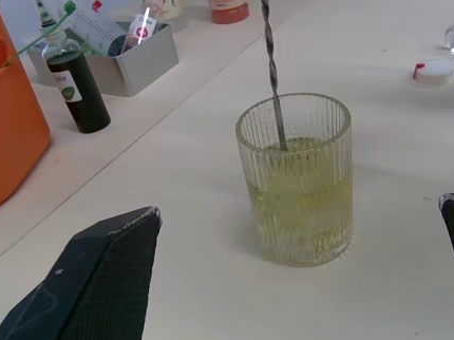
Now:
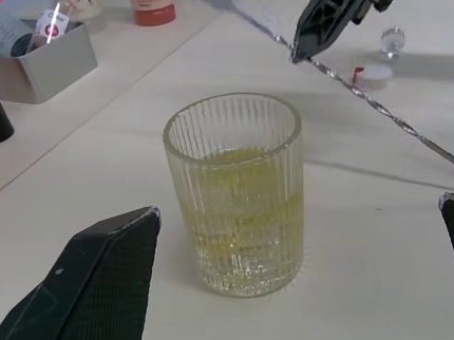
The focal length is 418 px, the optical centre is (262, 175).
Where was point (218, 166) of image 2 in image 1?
[278, 154]
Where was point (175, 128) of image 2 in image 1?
[246, 122]
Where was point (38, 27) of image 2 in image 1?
[131, 30]
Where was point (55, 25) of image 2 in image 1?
[145, 28]
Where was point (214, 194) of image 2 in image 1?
[275, 178]
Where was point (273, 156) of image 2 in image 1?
[324, 148]
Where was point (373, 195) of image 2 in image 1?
[421, 185]
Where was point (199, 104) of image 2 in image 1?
[265, 102]
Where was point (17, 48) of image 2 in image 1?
[113, 47]
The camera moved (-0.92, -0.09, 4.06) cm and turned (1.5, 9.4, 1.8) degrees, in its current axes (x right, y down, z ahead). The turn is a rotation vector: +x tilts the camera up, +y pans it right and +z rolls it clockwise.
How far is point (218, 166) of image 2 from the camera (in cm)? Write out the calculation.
In image 1: (278, 154)
Lens distortion: small
Without the rotation = (278, 154) rotated by (-1.5, -9.4, -1.8) degrees = (209, 165)
Disparity in x = 209 - 218 = -9 px, too small to triangulate
Depth by eye ≈ 18.6 cm
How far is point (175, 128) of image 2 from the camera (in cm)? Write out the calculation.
In image 1: (246, 122)
Lens distortion: small
Without the rotation = (246, 122) rotated by (-1.5, -9.4, -1.8) degrees = (175, 134)
Disparity in y = 134 - 128 = 6 px, too small to triangulate
Depth by eye ≈ 21.4 cm
